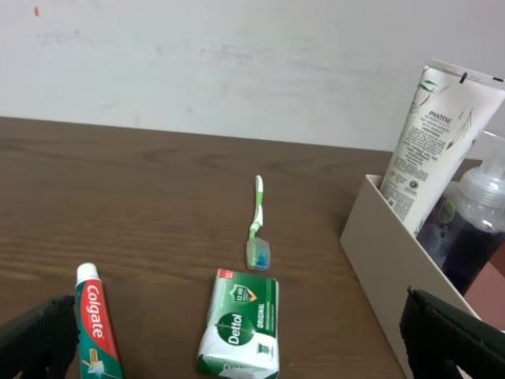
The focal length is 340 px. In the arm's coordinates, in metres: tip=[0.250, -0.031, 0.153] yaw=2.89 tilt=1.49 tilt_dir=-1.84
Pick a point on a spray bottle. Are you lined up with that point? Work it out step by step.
Spray bottle: pixel (467, 227)
Spot straight below the gripper: below the picture
Error right in the picture ≈ 0.221 m
Error up in the picture ≈ 0.173 m
Picture right, in the arm's axes = (cos(yaw), sin(yaw)) = (cos(2.89), sin(2.89)) = (-0.969, 0.249)
Picture up, in the arm's axes = (-sin(yaw), cos(yaw)) = (-0.249, -0.969)
Move = error right · picture right + error up · picture up = 0.221 · (-0.969, 0.249) + 0.173 · (-0.249, -0.969) = (-0.257, -0.113) m
Target = tip + move = (0.250, -0.031) + (-0.257, -0.113) = (-0.007, -0.144) m
Distance to move = √((-0.257)² + (-0.113)²) = 0.281 m
Lined up (within 0.02 m)? 0.281 ≥ 0.02, so no
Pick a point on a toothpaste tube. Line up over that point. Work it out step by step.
Toothpaste tube: pixel (100, 364)
Spot straight below the gripper: below the picture
Error right in the picture ≈ -0.064 m
Error up in the picture ≈ 0.070 m
Picture right, in the arm's axes = (cos(yaw), sin(yaw)) = (cos(2.89), sin(2.89)) = (-0.969, 0.249)
Picture up, in the arm's axes = (-sin(yaw), cos(yaw)) = (-0.249, -0.969)
Move = error right · picture right + error up · picture up = -0.064 · (-0.969, 0.249) + 0.070 · (-0.249, -0.969) = (0.045, -0.084) m
Target = tip + move = (0.250, -0.031) + (0.045, -0.084) = (0.295, -0.115) m
Distance to move = √(0.045² + (-0.084)²) = 0.095 m
Lined up already (within 0.02 m)? 0.095 ≥ 0.02, so no
